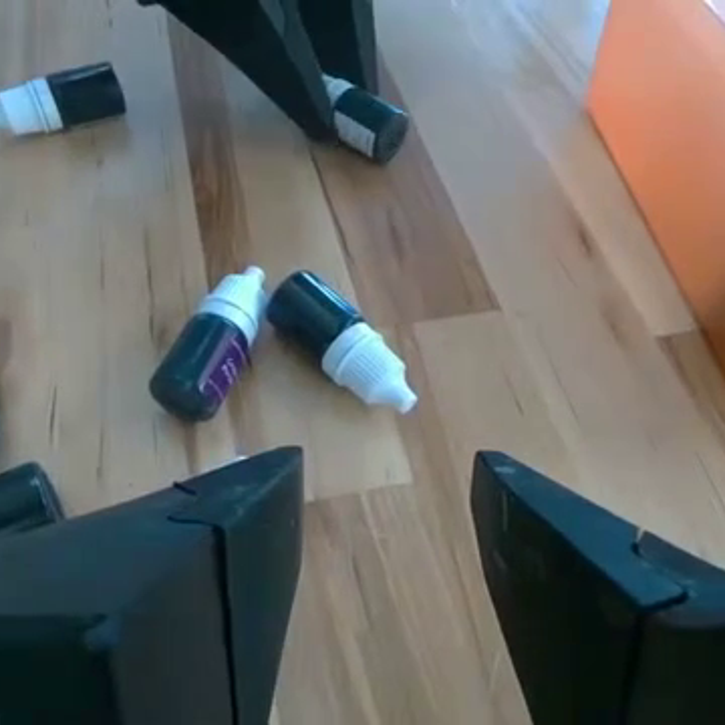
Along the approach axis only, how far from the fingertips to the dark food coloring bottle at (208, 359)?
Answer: 6.1 cm.
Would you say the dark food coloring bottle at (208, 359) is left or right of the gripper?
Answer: Left.
